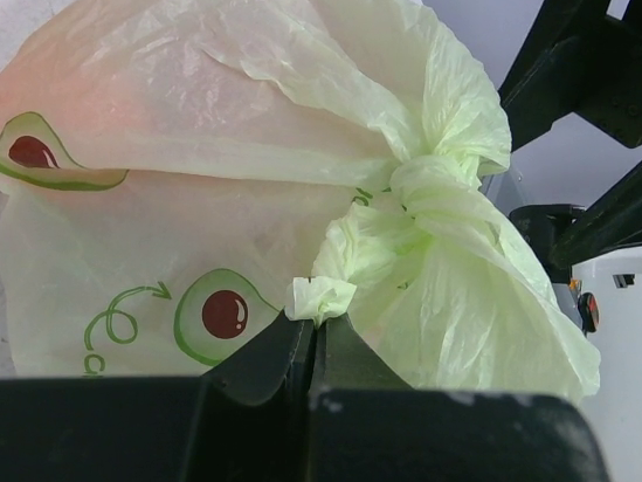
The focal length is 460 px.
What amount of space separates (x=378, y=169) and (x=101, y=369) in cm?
15.4

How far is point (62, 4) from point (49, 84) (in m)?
0.097

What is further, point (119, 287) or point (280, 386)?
point (119, 287)

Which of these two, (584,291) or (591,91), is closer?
(591,91)

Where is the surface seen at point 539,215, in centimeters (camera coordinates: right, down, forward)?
(23.3, -2.7, 48.1)

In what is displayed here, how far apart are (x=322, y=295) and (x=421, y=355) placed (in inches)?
2.08

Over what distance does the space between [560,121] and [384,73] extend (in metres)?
0.638

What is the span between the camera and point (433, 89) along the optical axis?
6.33 inches

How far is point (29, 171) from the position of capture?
22.5 cm

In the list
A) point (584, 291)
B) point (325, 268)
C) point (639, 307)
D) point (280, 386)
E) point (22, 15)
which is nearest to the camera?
point (280, 386)

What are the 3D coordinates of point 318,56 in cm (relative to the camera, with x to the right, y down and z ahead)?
(-0.1, -7.3, 18.2)

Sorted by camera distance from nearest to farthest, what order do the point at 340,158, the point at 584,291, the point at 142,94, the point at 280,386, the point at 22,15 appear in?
the point at 280,386, the point at 340,158, the point at 142,94, the point at 22,15, the point at 584,291

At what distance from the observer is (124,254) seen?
0.725 ft

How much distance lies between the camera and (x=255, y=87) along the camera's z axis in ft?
0.629

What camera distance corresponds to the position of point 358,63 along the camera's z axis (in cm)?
18.4

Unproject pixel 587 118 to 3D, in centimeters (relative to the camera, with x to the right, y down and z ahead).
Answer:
(13.7, -6.3, 23.1)

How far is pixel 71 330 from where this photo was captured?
216 mm

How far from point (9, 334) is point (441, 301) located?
20.5cm

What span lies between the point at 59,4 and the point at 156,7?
0.113 metres

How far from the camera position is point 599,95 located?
0.716ft

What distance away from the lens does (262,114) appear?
191mm

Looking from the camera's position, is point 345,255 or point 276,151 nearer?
point 345,255

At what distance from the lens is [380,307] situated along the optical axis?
15.6 centimetres
